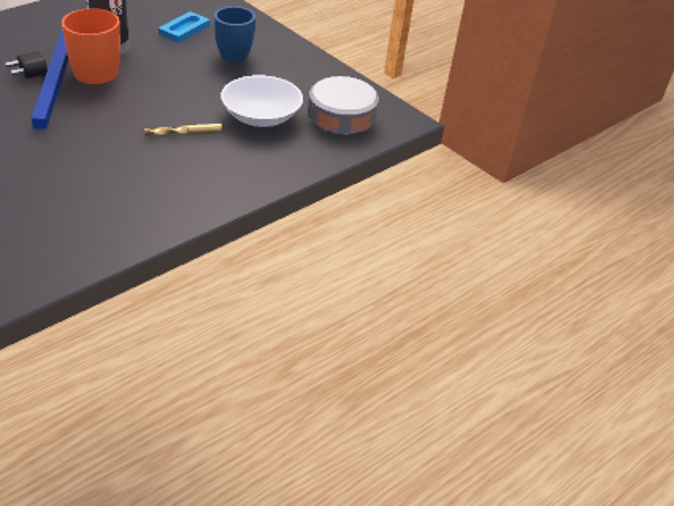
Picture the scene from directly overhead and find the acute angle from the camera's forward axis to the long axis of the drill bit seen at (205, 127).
~72 deg
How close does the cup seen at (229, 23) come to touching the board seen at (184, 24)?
~5.5 cm
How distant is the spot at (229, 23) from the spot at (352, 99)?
~23.8 cm
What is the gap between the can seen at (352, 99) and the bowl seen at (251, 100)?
~0.8 cm
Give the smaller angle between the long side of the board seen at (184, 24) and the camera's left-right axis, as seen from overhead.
~56 deg
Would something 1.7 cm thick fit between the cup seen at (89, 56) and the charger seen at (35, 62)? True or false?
true
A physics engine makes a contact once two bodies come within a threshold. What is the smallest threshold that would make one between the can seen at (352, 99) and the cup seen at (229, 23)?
~13.0 cm
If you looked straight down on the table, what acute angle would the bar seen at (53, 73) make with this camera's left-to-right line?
~86 deg
